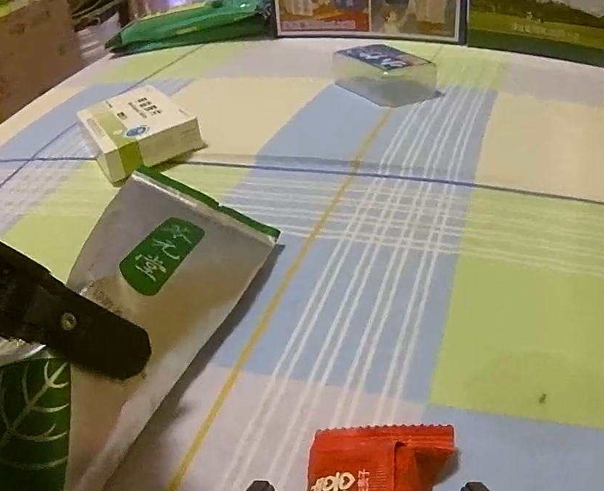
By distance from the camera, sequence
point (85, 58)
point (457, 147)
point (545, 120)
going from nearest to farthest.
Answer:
point (457, 147)
point (545, 120)
point (85, 58)

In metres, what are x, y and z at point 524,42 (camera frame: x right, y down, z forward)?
(0.233, -0.236, 0.544)

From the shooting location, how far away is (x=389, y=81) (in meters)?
0.420

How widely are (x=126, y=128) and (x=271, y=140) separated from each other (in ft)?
0.351

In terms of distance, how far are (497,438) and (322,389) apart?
0.221ft

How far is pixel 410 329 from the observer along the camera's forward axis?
0.223 m

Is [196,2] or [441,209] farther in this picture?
[196,2]

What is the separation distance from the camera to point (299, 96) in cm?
46.3

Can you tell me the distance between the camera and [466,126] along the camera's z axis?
1.280ft

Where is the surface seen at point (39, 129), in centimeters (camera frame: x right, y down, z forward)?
(-26.5, -12.8, 50.3)

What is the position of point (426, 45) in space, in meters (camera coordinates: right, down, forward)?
(0.130, -0.228, 0.576)

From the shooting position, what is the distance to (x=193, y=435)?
18.8 centimetres

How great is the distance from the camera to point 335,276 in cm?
25.8

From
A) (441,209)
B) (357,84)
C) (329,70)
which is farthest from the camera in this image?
(329,70)

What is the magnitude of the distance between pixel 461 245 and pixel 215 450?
15.9 cm

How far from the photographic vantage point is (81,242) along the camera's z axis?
1.028 ft

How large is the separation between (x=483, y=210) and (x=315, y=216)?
0.306ft

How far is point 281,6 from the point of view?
61.5 cm

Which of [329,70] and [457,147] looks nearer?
[457,147]

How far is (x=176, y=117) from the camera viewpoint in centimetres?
38.9

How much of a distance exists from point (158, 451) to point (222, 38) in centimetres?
58.1

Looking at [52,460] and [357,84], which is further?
[357,84]

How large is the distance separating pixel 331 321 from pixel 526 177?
17.6 cm
